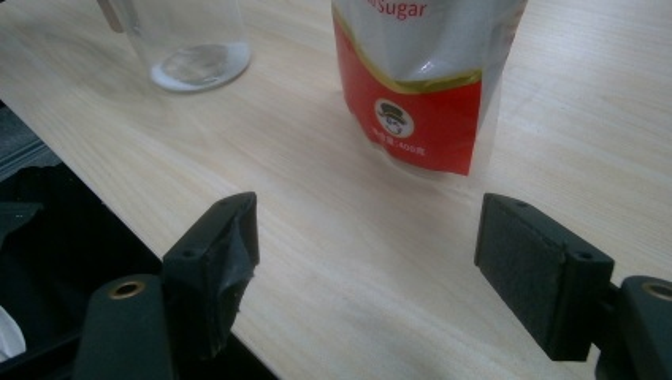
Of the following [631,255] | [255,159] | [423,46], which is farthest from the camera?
[255,159]

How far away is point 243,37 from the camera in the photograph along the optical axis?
261mm

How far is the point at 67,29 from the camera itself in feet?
1.09

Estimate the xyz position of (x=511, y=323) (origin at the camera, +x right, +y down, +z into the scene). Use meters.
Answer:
(0.068, 0.052, 0.133)

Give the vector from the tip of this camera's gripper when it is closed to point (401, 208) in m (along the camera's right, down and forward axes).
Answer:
(0.024, 0.003, 0.061)

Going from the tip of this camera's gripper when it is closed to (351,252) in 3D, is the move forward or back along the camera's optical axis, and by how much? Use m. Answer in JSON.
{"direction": "forward", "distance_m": 0.046}

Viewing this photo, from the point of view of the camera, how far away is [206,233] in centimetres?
7.3

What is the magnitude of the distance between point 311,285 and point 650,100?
0.24 m

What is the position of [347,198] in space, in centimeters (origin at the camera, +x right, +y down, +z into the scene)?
(0.6, 0.5, 17.9)

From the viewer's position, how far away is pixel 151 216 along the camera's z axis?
0.588ft

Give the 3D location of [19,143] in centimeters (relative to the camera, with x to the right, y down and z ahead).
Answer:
(-106.0, -15.7, 115.0)

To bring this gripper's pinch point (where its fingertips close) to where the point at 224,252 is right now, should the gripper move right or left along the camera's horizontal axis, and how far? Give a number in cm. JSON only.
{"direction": "left", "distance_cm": 3.3}

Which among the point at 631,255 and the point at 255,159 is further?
the point at 255,159

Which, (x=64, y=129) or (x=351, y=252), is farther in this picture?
(x=64, y=129)

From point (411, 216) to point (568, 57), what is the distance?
19.6cm

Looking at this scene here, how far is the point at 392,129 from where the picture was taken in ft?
0.55

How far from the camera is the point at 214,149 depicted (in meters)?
0.21

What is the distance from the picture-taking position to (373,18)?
0.428 feet

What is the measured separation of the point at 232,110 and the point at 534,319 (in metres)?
0.21

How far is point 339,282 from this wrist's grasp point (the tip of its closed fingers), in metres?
0.05

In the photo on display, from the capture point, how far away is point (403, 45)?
0.13 meters

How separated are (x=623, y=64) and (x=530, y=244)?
0.26 metres

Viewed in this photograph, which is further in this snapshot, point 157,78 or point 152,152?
point 157,78

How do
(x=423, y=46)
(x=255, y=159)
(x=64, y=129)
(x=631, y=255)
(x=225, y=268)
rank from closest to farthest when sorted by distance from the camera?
(x=225, y=268), (x=423, y=46), (x=631, y=255), (x=255, y=159), (x=64, y=129)

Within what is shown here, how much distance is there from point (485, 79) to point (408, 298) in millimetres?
94

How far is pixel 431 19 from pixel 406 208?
0.09m

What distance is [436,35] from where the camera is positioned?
12.4 centimetres
